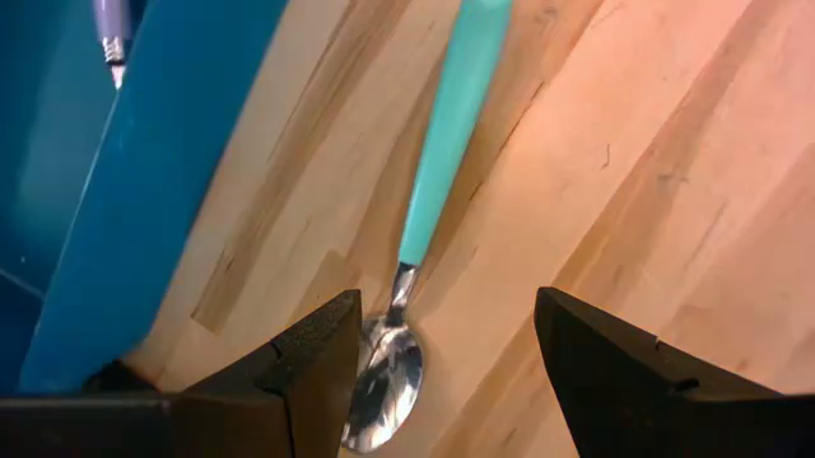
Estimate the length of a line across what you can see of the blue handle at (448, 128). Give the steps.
Real size: about 1.6 cm
Edge pixels: (430, 123), (470, 135)
Size in pixels = sqrt((470 - 430)^2 + (135 - 123)^2) = 42 px
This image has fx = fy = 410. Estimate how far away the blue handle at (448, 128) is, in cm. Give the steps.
Distance = focal length * real size / size in pixels = 410 * 1.6 / 42 = 15.6 cm
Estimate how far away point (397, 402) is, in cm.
17.5
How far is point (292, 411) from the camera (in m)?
0.06
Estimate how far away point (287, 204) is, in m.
0.18
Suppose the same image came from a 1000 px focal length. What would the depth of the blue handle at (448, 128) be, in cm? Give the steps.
Distance = focal length * real size / size in pixels = 1000 * 1.6 / 42 = 38.1 cm
